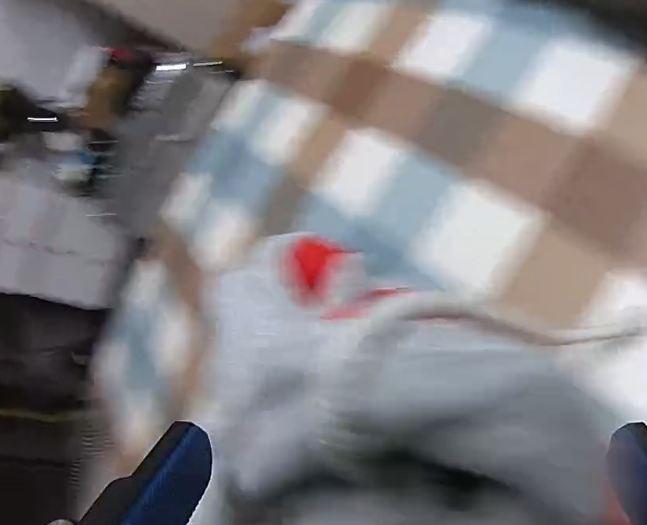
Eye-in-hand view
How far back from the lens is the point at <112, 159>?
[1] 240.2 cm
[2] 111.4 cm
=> [2]
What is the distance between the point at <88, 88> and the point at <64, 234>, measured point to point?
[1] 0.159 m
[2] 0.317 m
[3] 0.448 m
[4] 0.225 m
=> [3]
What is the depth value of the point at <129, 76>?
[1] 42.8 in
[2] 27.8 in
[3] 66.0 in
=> [1]
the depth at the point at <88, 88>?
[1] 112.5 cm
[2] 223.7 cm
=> [1]
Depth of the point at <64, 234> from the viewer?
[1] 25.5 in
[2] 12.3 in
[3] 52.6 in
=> [3]
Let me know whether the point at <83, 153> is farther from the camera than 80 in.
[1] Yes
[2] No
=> [2]
